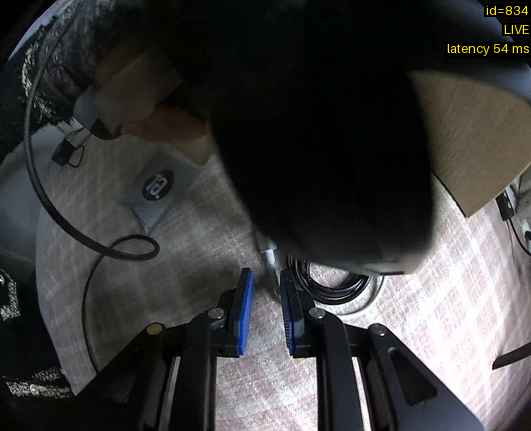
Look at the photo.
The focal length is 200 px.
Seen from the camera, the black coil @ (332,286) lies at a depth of 14.7 centimetres.
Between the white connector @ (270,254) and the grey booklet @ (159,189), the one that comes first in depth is the white connector.
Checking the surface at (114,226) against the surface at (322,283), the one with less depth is the surface at (322,283).
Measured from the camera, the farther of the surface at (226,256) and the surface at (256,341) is the surface at (226,256).
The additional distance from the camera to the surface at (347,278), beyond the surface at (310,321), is 6.8 centimetres.
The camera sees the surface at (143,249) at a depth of 18.5 centimetres.
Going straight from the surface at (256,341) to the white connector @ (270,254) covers 7.3 centimetres.
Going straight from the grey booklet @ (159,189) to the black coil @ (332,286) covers 19.9 centimetres.
